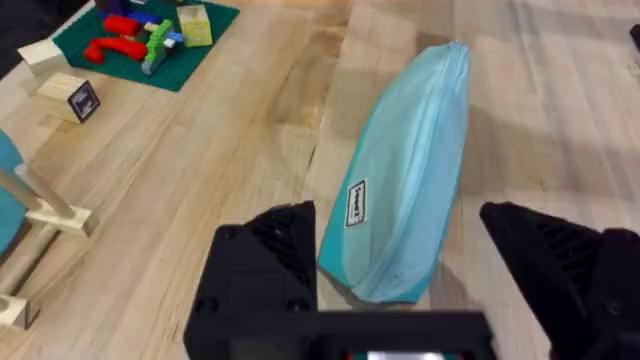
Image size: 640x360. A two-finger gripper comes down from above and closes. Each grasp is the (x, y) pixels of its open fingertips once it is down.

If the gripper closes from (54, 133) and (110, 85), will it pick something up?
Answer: Yes

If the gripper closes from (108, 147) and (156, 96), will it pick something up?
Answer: No

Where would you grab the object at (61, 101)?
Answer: [[45, 130], [94, 82]]

